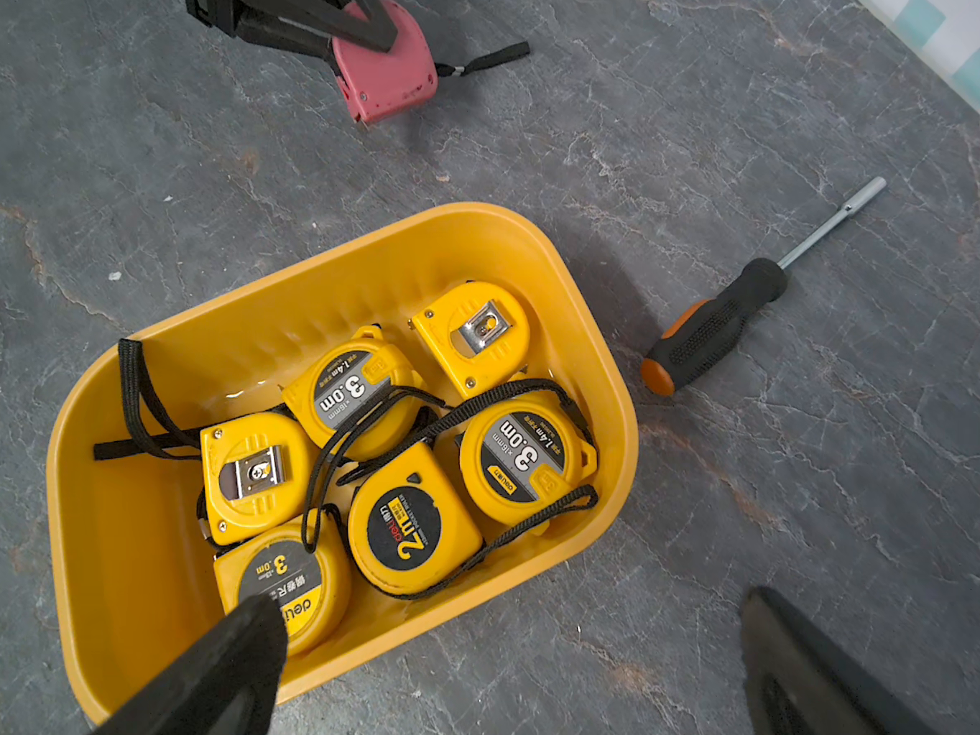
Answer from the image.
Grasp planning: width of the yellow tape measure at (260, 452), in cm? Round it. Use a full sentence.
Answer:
Side to side, the width of the yellow tape measure at (260, 452) is about 5 cm.
